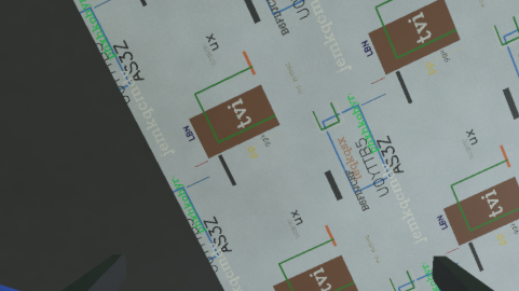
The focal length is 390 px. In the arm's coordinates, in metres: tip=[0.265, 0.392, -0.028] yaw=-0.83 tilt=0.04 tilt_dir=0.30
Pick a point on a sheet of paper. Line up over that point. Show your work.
Sheet of paper: pixel (343, 123)
Where the gripper would land: (277, 222)
Gap right in the image ≈ 0.026 m
Gap up in the image ≈ 0.040 m
Image right, in the arm's axes = (cos(yaw), sin(yaw)) = (cos(-0.83), sin(-0.83)) = (0.675, -0.738)
Image up, in the arm's axes = (-sin(yaw), cos(yaw)) = (0.738, 0.675)
Move = gap right × image right + gap up × image up = 0.026 × (0.675, -0.738) + 0.040 × (0.738, 0.675) = (0.047, 0.008) m
Target = tip + move = (0.265, 0.392) + (0.047, 0.008) = (0.312, 0.400) m
Length of the move = √(0.047² + 0.008²) = 0.048 m
Lined up to begin with (within 0.02 m)? 0.048 ≥ 0.02, so no
